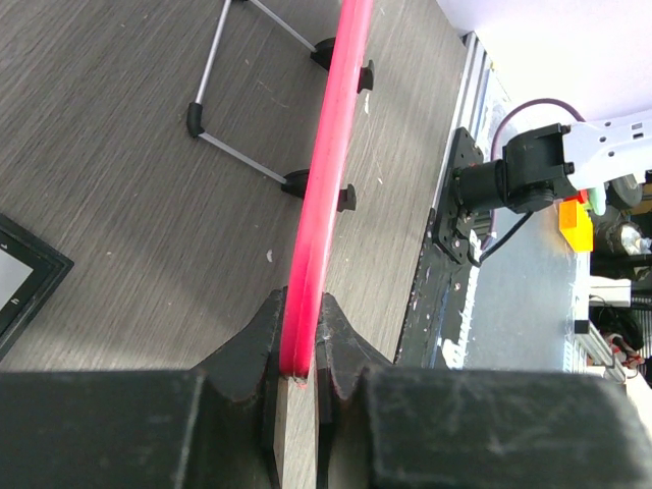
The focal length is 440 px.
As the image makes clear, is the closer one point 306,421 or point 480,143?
point 306,421

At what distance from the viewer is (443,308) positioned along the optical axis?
55.0cm

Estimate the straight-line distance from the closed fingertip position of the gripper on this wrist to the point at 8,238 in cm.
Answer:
17.4

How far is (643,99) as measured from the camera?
76.7 centimetres

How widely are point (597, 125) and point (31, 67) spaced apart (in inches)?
20.38

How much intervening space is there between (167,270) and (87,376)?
0.936 ft

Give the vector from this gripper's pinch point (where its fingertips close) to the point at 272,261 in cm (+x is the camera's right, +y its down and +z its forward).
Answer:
(-3.6, -0.5, 22.3)

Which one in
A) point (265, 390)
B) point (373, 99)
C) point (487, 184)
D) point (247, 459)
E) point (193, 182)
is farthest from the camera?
point (487, 184)

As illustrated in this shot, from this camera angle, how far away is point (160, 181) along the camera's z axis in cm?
30.9

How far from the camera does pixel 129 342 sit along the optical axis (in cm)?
27.8

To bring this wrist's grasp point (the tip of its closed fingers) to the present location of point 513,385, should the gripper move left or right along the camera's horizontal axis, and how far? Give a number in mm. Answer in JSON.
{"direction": "right", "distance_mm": 24}

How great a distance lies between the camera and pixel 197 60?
344 millimetres

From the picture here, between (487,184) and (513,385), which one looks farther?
(487,184)

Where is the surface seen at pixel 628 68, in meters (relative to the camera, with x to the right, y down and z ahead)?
(0.485, -0.283, 0.726)

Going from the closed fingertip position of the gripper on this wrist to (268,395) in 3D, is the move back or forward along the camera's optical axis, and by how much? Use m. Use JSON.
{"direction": "back", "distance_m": 0.061}

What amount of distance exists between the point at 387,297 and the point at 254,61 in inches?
10.65

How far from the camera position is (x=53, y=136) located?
26.2 centimetres

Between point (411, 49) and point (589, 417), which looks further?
point (411, 49)

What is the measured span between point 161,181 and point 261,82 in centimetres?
14.2

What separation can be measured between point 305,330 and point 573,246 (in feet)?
3.202

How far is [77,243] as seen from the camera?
0.263 meters

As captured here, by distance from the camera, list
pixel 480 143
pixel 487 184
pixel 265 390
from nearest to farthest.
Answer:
1. pixel 265 390
2. pixel 487 184
3. pixel 480 143

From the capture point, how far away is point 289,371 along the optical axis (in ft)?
0.332

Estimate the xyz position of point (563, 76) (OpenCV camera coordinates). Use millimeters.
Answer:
(407, -288, 771)

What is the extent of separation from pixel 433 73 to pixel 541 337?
1.562ft

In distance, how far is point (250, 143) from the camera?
371 mm

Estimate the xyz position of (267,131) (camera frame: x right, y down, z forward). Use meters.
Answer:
(-0.052, -0.099, 0.387)
